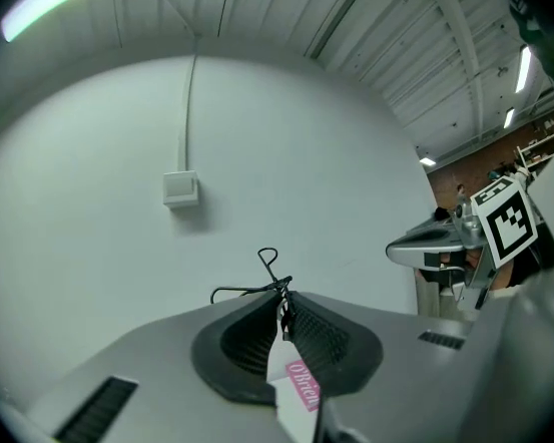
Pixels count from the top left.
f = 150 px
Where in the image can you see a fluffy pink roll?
No fluffy pink roll in view
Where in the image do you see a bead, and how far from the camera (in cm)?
Bead not found
